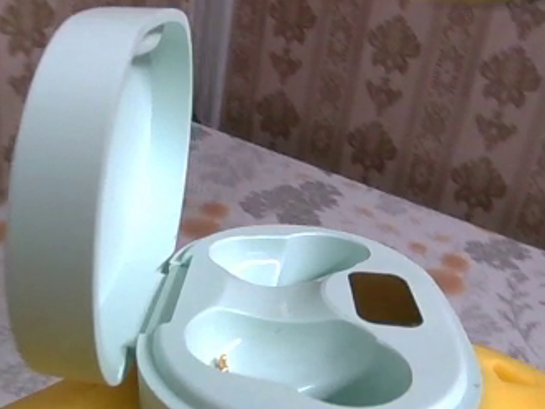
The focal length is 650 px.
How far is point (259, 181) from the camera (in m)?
0.74
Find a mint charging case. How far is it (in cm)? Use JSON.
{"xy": [307, 363], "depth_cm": 7.4}
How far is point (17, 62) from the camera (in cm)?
63.9
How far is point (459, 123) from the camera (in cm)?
76.4
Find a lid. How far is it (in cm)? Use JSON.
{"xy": [105, 134], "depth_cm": 5.5}
